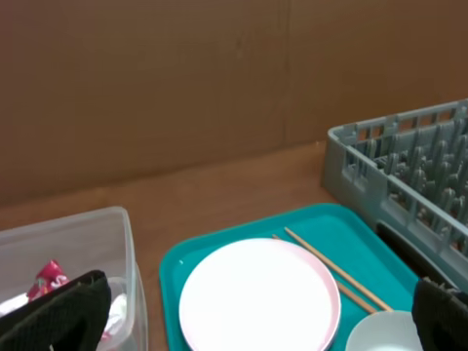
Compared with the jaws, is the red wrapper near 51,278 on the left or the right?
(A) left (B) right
(A) left
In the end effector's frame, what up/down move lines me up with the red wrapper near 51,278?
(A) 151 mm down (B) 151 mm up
(A) 151 mm down
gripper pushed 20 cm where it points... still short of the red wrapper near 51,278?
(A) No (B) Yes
(A) No
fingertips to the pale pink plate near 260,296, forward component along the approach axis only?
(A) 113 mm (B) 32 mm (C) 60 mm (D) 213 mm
(D) 213 mm
